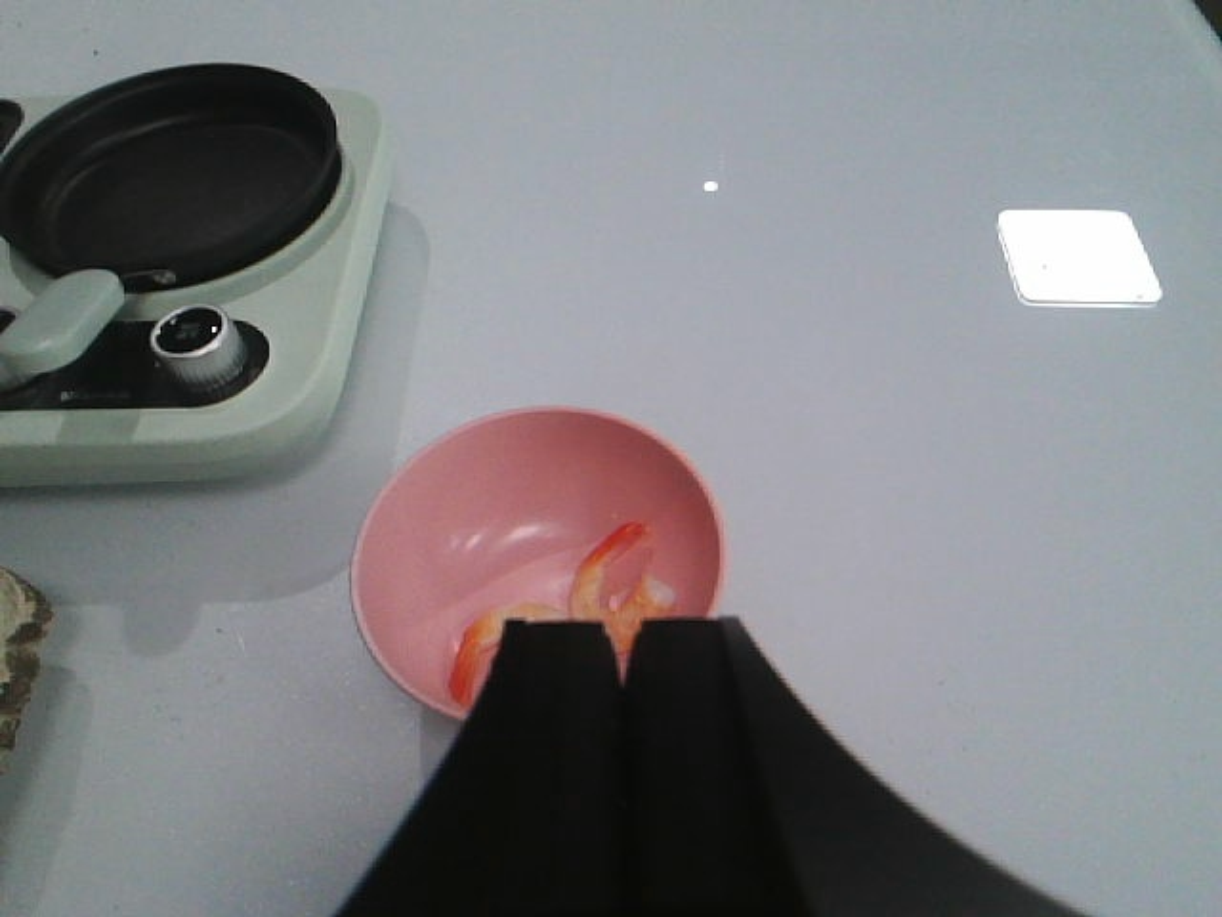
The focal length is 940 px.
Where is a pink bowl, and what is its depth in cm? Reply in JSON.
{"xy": [485, 524], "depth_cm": 39.4}
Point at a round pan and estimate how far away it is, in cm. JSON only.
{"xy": [172, 176], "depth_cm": 49.3}
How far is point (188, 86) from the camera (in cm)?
51.2
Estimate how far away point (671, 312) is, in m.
0.496
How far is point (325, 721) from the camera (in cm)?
36.6
